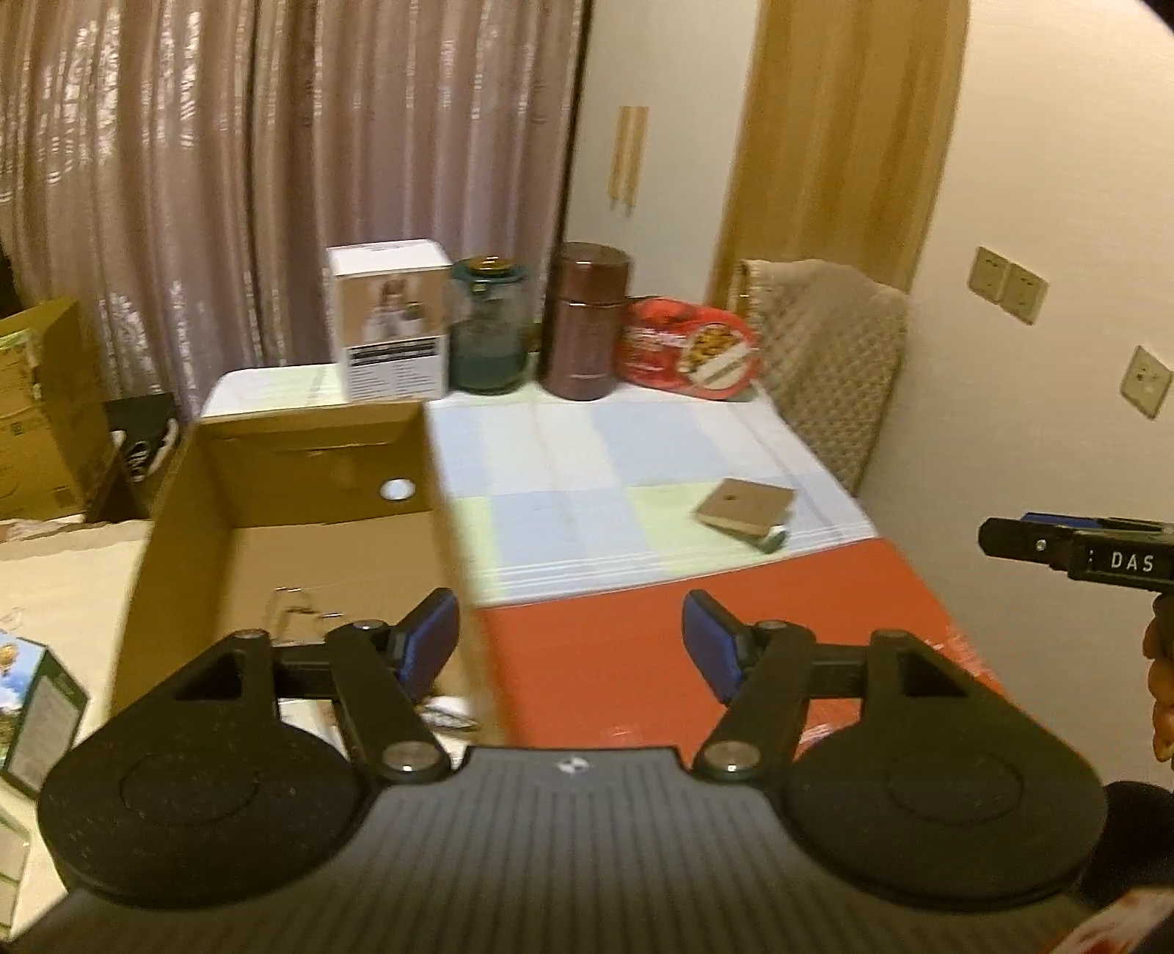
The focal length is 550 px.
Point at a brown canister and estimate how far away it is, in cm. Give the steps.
Location: (588, 323)
Edge pixels: (576, 401), (594, 243)
Size in pixels = √((594 - 576)² + (401 - 243)²) = 159 px
Real size ≈ 21.1 cm
Distance from the camera = focal length · real size / size in pixels = 550 · 21.1 / 159 = 73.0 cm
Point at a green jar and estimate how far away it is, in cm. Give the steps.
Location: (489, 327)
Edge pixels: (487, 395), (494, 256)
Size in pixels = √((494 - 487)² + (395 - 256)²) = 139 px
Real size ≈ 18.1 cm
Distance from the camera = focal length · real size / size in pixels = 550 · 18.1 / 139 = 71.6 cm
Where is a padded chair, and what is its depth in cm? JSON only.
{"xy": [830, 353], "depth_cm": 90.2}
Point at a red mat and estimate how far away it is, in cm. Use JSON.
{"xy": [599, 660], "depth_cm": 41.6}
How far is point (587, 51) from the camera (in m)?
1.171
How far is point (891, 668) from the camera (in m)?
0.076
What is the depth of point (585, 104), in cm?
122.6
